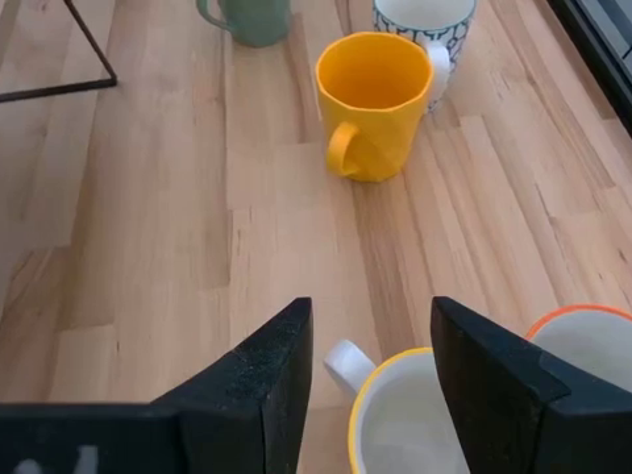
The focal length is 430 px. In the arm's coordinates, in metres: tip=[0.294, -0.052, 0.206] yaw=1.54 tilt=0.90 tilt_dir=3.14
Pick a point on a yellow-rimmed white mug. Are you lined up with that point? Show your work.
Yellow-rimmed white mug: pixel (412, 415)
Where the gripper would land if it went straight down: (371, 397)
Error right in the image ~ 0.024 m
Error up in the image ~ -0.001 m
Image right, in the arm's axes = (cos(yaw), sin(yaw)) = (cos(1.54), sin(1.54)) = (0.031, 1.000)
Image up, in the arm's axes = (-sin(yaw), cos(yaw)) = (-1.000, 0.031)
Move = error right * image right + error up * image up = 0.024 * (0.031, 1.000) + (-0.001) * (-1.000, 0.031) = (0.002, 0.024) m
Target = tip + move = (0.294, -0.052) + (0.002, 0.024) = (0.296, -0.028) m
Length of the move = sqrt(0.002**2 + 0.024**2) = 0.024 m
Lined up (within 0.02 m)? 0.024 >= 0.02, so no
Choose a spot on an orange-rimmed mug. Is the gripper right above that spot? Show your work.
Orange-rimmed mug: pixel (603, 362)
Where the gripper would land if it went straight down: (371, 397)
Error right in the image ~ 0.127 m
Error up in the image ~ 0.021 m
Image right, in the arm's axes = (cos(yaw), sin(yaw)) = (cos(1.54), sin(1.54)) = (0.031, 1.000)
Image up, in the arm's axes = (-sin(yaw), cos(yaw)) = (-1.000, 0.031)
Move = error right * image right + error up * image up = 0.127 * (0.031, 1.000) + 0.021 * (-1.000, 0.031) = (-0.017, 0.128) m
Target = tip + move = (0.294, -0.052) + (-0.017, 0.128) = (0.277, 0.076) m
Length of the move = sqrt((-0.017)**2 + 0.128**2) = 0.129 m
Lined up (within 0.02 m)? 0.129 >= 0.02, so no
